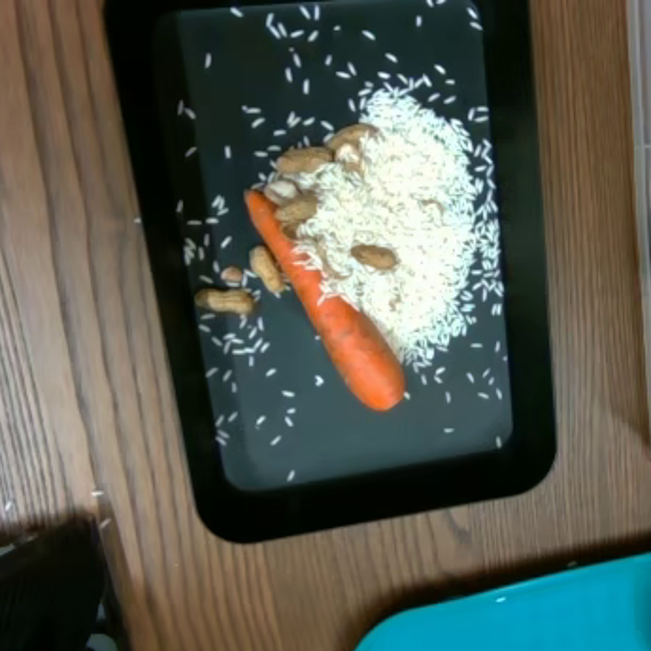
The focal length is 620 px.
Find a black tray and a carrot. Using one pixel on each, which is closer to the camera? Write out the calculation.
Black tray: at (361, 465), depth ~ 34.5 cm
Carrot: at (365, 361), depth ~ 31.1 cm
Depths: 31.1 < 34.5
Closer to the camera: carrot
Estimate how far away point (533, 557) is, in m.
0.376
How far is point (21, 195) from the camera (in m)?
0.291
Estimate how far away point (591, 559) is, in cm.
38.4
